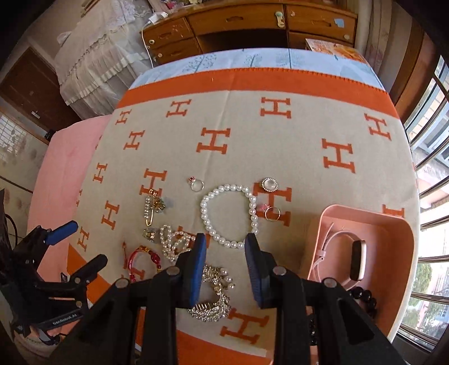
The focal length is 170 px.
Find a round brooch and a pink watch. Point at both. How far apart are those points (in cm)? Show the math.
Round brooch: pixel (269, 185), depth ≈ 19.5 cm
Pink watch: pixel (357, 258), depth ≈ 12.7 cm
Offset across the image ≈ 11.3 cm
Depth offset = 19.5 - 12.7 = 6.8 cm
Straight-line distance = √(offset across the image² + depth offset²) = √(11.3² + 6.8²) = 13.2 cm
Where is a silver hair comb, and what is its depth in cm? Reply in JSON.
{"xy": [214, 311], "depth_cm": 16.2}
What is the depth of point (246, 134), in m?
0.23
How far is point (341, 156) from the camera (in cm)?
18.1
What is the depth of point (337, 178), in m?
0.18
